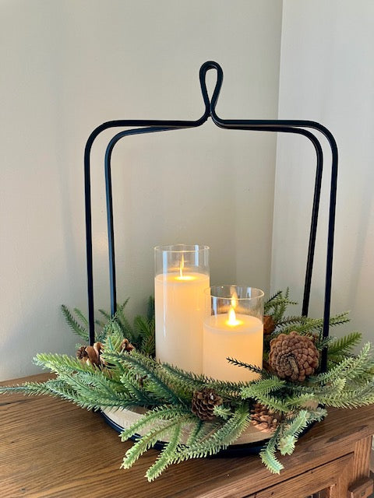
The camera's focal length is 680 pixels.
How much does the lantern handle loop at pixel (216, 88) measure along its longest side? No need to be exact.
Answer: Approximately 77 millimeters
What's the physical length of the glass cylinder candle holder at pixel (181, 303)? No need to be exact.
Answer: Approximately 175 millimeters
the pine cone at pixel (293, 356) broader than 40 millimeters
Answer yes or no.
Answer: Yes
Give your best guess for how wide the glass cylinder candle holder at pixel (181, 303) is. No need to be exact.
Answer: Approximately 71 millimeters
